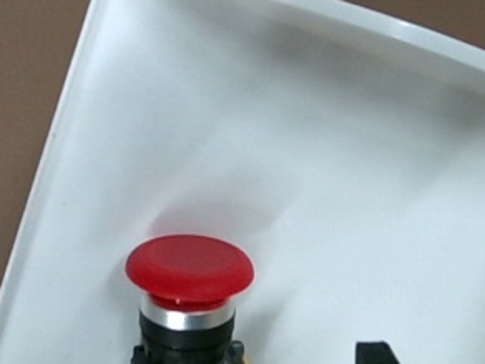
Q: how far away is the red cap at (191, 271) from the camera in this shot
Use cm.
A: 18.7 cm
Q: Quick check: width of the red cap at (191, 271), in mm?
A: 37 mm
